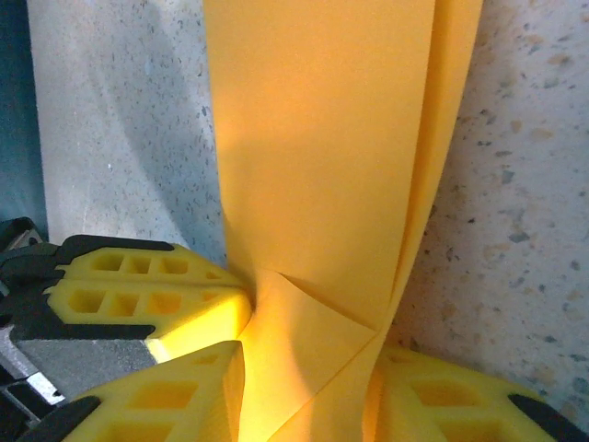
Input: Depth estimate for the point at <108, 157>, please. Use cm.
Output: 27.3 cm or so.
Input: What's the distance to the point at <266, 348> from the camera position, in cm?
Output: Maybe 12.1 cm.
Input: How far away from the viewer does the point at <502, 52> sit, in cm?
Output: 6.7 cm or so.
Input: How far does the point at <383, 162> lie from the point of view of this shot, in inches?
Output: It's roughly 3.4 in from the lens.
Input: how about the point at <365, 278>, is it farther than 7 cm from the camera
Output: yep
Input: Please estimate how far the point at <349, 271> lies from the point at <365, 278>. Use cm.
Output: 0.6 cm or so.
